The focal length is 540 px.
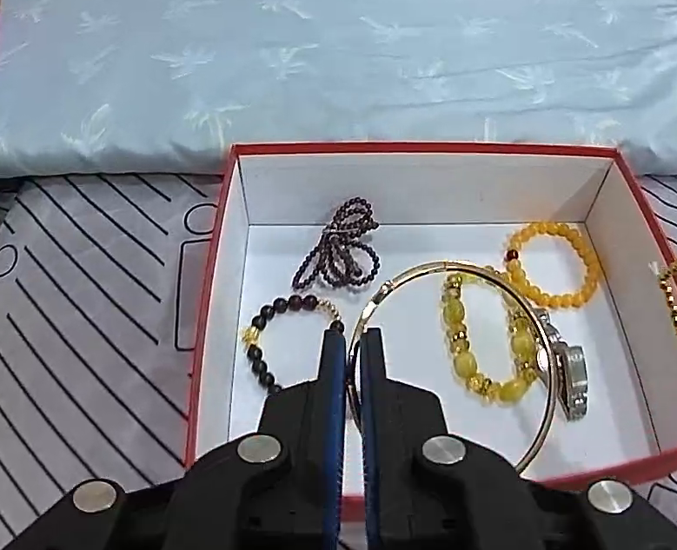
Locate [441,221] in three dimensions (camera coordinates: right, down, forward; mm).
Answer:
(63, -33, 326)

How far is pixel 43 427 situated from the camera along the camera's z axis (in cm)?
24.3

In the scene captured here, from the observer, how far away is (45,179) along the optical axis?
346mm

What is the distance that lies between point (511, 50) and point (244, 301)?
0.293 meters

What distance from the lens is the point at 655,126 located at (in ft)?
1.132

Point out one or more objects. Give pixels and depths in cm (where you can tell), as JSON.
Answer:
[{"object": "dark purple bead string", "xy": [343, 245]}, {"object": "thin gold bangle", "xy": [466, 268]}, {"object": "watch", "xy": [569, 374], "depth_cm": 25.1}, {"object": "black bead bracelet", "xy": [268, 337]}, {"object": "folded light blue quilt", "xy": [395, 7], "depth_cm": 42.7}, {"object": "grey striped sheet", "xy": [74, 337], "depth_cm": 27.5}]

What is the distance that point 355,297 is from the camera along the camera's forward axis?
29.7cm

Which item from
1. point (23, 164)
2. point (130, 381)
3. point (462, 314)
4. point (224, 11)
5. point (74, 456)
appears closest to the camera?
point (74, 456)

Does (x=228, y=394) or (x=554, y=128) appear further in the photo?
(x=554, y=128)

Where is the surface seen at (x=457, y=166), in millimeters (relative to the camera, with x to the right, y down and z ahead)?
(67, -61, 292)

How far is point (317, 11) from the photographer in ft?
1.369

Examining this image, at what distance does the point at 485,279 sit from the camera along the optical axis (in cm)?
30.2

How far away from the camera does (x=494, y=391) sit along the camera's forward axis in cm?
26.0

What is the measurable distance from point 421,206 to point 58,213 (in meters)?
0.241

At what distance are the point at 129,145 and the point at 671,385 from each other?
13.69 inches

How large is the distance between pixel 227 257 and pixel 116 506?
20.1cm

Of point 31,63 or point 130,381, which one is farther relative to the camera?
point 31,63

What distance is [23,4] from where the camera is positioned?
0.434 meters
